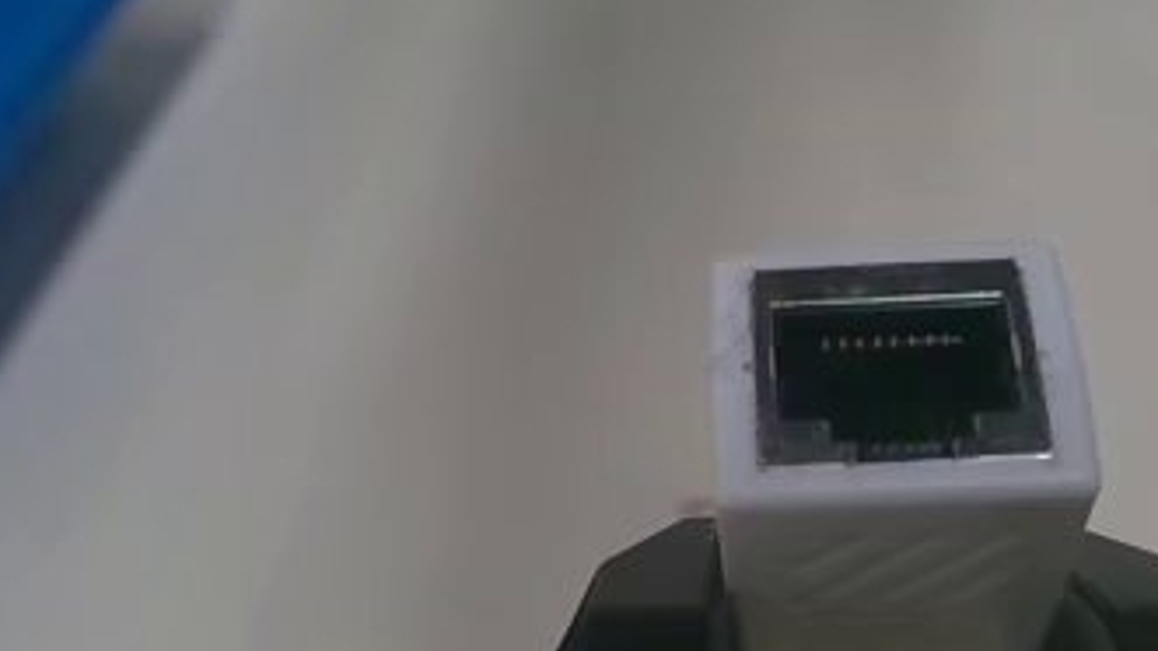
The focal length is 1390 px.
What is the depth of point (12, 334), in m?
0.191
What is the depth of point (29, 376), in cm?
18.7
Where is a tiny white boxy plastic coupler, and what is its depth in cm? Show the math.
Location: (897, 488)
Edges: (717, 509), (1101, 487)
Size in pixels = √((1101 - 717)² + (509 - 487)²) = 385 px
Physical size ≈ 2.1 cm
Distance from the camera = focal length × physical size / size in pixels = 1390 × 2.1 / 385 = 7.6 cm
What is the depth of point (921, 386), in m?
0.078
